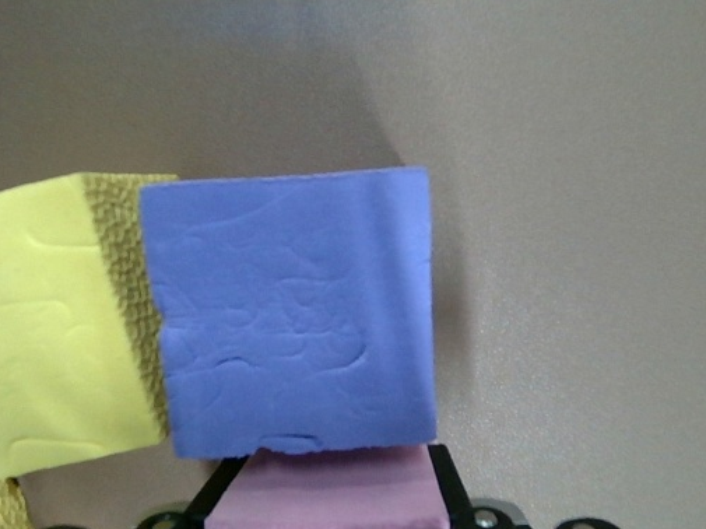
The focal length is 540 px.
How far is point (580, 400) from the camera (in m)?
0.179
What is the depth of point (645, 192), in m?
0.169
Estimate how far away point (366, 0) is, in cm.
16.0
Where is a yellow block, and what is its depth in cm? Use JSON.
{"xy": [23, 351], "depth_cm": 11.3}
